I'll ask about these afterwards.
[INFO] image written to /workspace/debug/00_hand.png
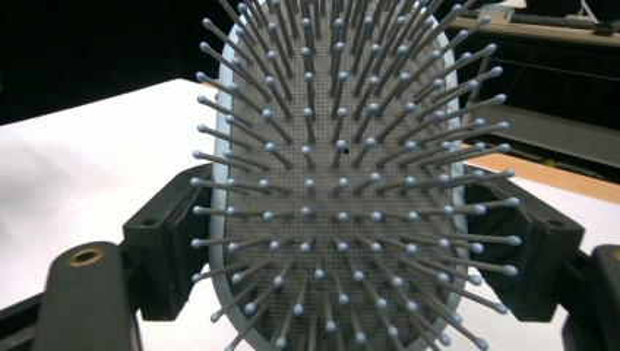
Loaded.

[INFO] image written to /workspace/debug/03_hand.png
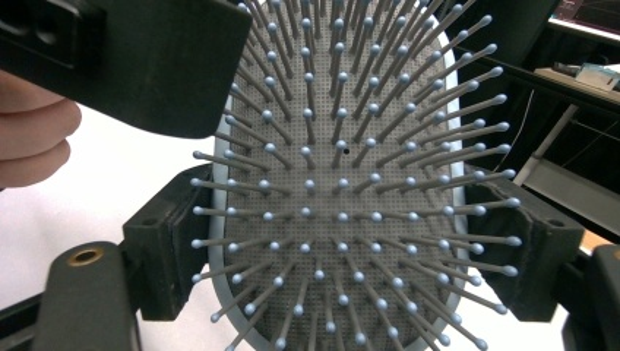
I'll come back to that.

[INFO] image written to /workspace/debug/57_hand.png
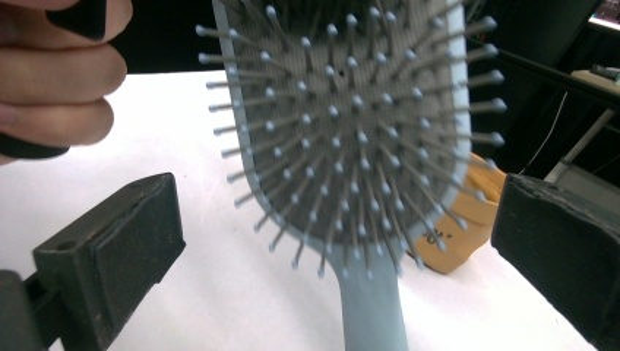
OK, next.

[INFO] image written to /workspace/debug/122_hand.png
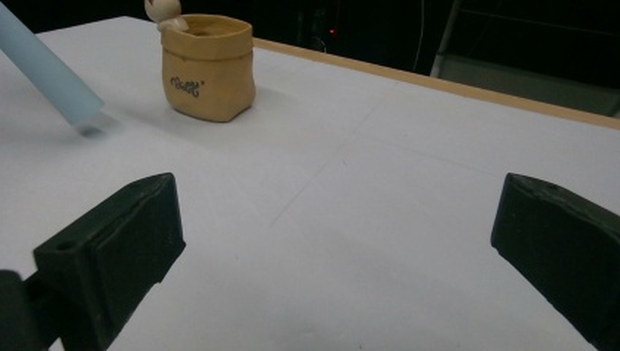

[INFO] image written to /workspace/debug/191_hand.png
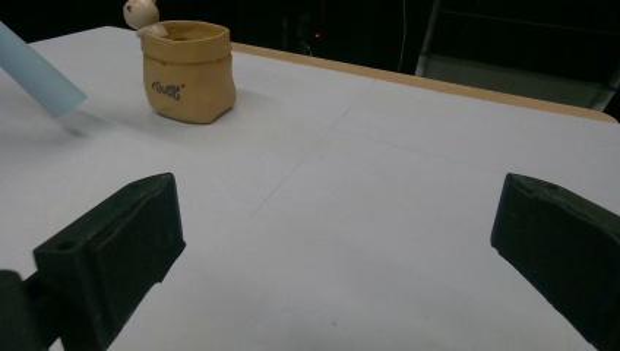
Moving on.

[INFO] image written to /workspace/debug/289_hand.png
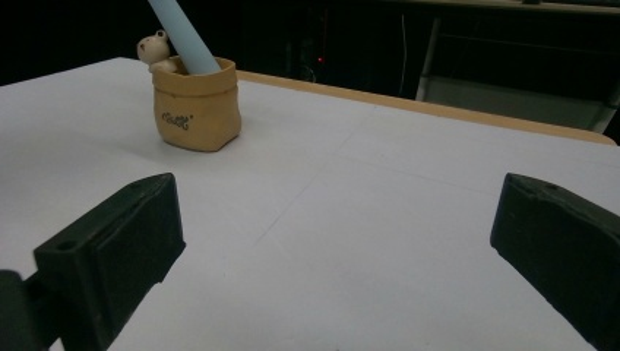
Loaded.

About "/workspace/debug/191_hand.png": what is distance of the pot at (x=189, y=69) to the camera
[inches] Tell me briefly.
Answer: The depth is 10.6 inches.
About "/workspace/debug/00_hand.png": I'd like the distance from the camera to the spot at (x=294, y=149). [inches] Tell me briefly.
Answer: Somewhere near 3.3 inches.
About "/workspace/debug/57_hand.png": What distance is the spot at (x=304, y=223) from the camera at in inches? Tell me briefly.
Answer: Roughly 4.0 inches from the viewpoint.
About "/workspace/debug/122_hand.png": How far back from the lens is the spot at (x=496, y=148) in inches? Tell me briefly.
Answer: I'd say 11.0 inches.
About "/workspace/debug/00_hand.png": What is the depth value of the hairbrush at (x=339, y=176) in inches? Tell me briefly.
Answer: Estimated at 3.3 inches.
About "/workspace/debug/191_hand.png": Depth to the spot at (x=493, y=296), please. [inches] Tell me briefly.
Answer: The depth is 6.5 inches.
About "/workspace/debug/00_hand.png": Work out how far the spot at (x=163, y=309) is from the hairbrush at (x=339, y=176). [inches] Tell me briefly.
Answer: That's roughly 2.0 inches.
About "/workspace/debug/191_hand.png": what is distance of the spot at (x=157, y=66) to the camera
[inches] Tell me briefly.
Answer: Roughly 10.8 inches.
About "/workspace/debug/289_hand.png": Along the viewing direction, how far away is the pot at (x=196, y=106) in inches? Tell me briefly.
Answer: It's about 11.2 inches away.
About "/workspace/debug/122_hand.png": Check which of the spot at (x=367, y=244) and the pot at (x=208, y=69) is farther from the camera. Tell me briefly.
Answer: That would be the pot at (x=208, y=69).
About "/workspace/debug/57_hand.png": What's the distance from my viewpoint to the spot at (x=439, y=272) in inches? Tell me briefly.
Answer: That's 9.9 inches.
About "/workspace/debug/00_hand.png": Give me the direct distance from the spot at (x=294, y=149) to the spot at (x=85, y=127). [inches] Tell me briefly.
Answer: ~18.2 inches
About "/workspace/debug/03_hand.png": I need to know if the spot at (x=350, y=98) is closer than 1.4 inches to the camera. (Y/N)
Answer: N.
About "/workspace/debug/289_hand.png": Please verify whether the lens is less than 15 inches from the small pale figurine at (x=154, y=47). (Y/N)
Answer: Y.
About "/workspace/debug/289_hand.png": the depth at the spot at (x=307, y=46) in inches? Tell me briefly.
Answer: Approximately 73.4 inches.
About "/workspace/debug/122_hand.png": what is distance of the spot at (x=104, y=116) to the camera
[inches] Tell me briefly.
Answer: I'd estimate 11.5 inches.
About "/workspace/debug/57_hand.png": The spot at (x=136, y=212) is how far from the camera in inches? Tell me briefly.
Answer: The camera is 2.7 inches from the spot at (x=136, y=212).
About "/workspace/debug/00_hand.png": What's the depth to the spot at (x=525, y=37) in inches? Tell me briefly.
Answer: 35.1 inches from the camera.
